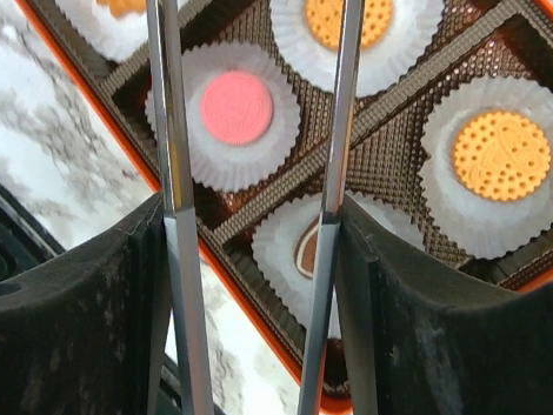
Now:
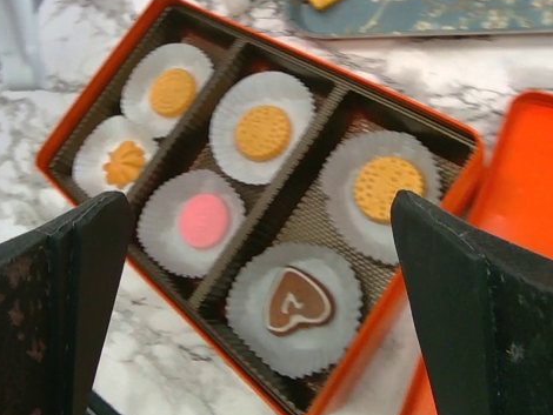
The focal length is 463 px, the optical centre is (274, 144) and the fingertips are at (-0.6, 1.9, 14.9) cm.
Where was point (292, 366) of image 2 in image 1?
[315, 317]
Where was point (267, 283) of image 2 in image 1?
[308, 217]
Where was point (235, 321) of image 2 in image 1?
[260, 252]
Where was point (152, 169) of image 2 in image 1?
[179, 25]
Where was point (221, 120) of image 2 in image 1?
out of view
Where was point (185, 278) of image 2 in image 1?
[206, 188]
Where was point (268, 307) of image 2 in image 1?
[303, 248]
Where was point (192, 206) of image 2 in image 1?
[223, 83]
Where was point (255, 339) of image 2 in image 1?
[279, 275]
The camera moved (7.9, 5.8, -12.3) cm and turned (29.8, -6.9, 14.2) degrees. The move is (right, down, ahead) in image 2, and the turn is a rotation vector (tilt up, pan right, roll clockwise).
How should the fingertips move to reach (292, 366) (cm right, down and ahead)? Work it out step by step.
Same point in image 1: (315, 317)
Lens distortion: small
Corrected for the turn = (315, 317) rotated by (-29.8, 6.9, -14.2) degrees = (508, 675)
Parallax in y = 675 - 366 = 309 px
Pixels from centre = 675 - 144 = 531 px
Depth = (focal length · move down - pixels from centre · move ahead) / parallax = (463 · 5.8 - 531 · (-12.3)) / 309 = (2685.4 - (-6531.3)) / 309 = 9216.7 / 309 = 29.8 cm
Right of the camera = (x - centre x) · depth / focal length = (292 - 274) · 29.8 / 463 = 1.2 cm
Down from the camera = (y - centre y) · depth / focal length = (366 - 144) · 29.8 / 463 = 14.3 cm
Offset = (right, down, depth) - fingertips = (1.2, 14.3, 29.8) - (-0.6, 1.9, 14.9) = (1.8, 12.4, 14.9) cm
Between the fingers? no
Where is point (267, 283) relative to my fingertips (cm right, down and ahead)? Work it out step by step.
Same point in image 1: (308, 217)
Lens distortion: small
Corrected for the turn = (308, 217) rotated by (-29.8, 6.9, -14.2) degrees = (440, 494)
Parallax in y = 494 - 283 = 211 px
Pixels from centre = 494 - 144 = 350 px
Depth = (focal length · move down - pixels from centre · move ahead) / parallax = (463 · 5.8 - 350 · (-12.3)) / 211 = (2685.4 - (-4305)) / 211 = 6990.4 / 211 = 33.1 cm
Right of the camera = (x - centre x) · depth / focal length = (267 - 274) · 33.1 / 463 = -0.5 cm
Down from the camera = (y - centre y) · depth / focal length = (283 - 144) · 33.1 / 463 = 9.9 cm
Offset = (right, down, depth) - fingertips = (-0.5, 9.9, 33.1) - (-0.6, 1.9, 14.9) = (0.1, 8.0, 18.2) cm
Between the fingers? no
